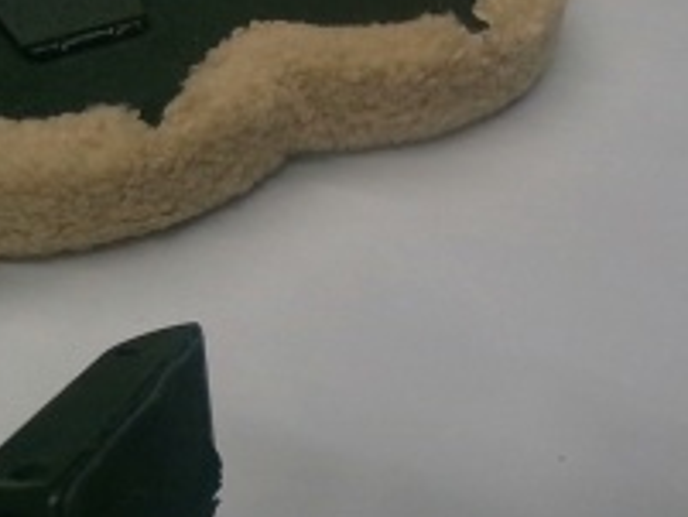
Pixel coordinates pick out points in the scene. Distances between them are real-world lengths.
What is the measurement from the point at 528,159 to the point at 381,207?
4.7 centimetres

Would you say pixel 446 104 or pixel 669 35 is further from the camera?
pixel 669 35

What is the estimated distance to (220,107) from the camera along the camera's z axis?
0.625ft

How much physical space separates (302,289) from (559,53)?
0.133m

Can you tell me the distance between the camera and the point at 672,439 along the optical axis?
14.5 cm

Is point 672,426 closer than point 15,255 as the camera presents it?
Yes

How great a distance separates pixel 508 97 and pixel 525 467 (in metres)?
0.117

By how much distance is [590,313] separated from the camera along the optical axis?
17.1 cm

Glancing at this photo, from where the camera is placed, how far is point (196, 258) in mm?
191

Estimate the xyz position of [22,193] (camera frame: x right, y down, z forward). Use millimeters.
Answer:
(-72, -14, 180)

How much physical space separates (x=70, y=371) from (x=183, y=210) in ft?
0.162

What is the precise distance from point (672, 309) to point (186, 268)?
0.388ft

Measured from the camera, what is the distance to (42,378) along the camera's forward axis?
16.7cm

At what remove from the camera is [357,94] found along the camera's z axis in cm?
20.1

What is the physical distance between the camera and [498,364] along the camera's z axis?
0.162m

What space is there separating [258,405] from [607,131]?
5.28 inches

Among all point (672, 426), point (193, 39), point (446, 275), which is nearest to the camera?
point (672, 426)

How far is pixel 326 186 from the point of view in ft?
0.681

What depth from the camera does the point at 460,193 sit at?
20.3 cm

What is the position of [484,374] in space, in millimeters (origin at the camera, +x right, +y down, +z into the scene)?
(31, 26, 160)

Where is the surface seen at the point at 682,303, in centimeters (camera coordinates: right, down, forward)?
(8.2, 1.1, 17.1)

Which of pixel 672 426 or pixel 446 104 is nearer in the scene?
pixel 672 426

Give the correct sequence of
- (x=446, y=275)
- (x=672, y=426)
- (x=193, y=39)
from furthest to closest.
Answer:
(x=193, y=39) → (x=446, y=275) → (x=672, y=426)
